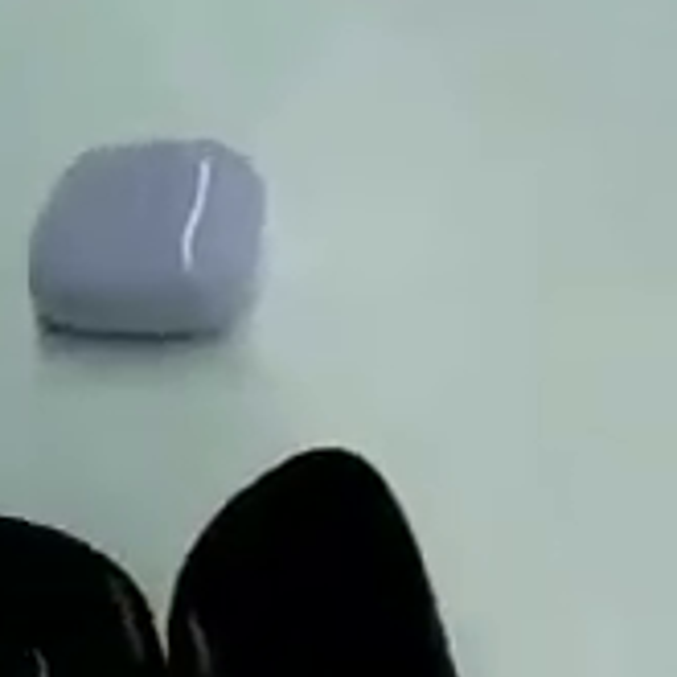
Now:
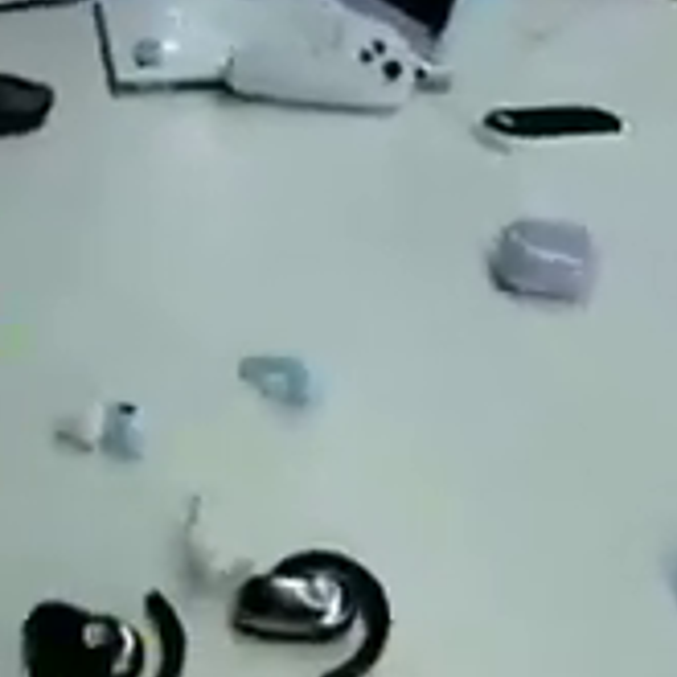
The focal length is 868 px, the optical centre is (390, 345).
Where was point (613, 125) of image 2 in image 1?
out of view
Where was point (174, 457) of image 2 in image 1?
out of view
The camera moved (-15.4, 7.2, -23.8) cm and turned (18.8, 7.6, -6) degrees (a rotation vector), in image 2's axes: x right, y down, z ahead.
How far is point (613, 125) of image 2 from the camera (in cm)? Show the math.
Same point in image 1: out of view, so can't triangulate
Estimated depth ≈ 60.9 cm
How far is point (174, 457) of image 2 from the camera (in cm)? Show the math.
Same point in image 1: out of view, so can't triangulate
Estimated depth ≈ 27.9 cm
